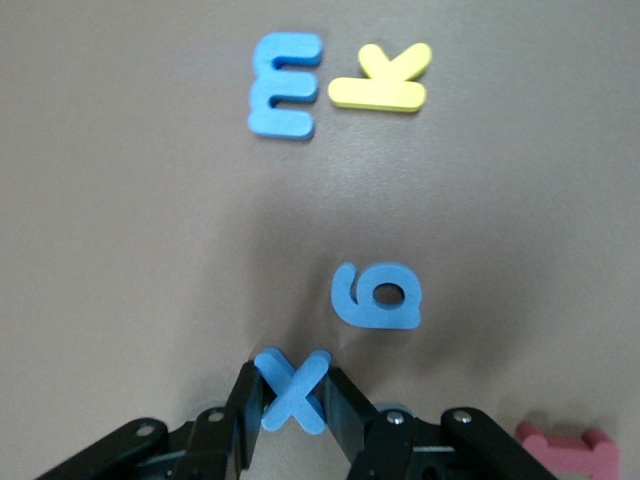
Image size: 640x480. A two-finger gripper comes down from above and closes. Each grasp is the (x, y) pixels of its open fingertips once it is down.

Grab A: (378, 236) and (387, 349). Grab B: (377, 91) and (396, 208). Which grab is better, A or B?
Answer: A

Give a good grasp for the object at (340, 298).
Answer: [[375, 230], [375, 352]]

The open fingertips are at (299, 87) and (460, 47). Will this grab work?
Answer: No

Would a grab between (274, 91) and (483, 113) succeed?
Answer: No

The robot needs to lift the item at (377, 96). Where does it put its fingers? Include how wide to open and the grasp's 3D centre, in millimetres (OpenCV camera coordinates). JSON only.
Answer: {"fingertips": [[374, 141], [385, 17]], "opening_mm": 44, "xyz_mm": [21, -58, 139]}

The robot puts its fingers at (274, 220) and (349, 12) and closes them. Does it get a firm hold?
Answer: No

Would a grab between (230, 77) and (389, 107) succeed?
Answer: No

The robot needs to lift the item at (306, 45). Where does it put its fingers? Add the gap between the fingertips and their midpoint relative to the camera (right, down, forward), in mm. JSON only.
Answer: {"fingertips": [[276, 160], [290, 15]], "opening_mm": 53, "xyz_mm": [-14, -57, 143]}

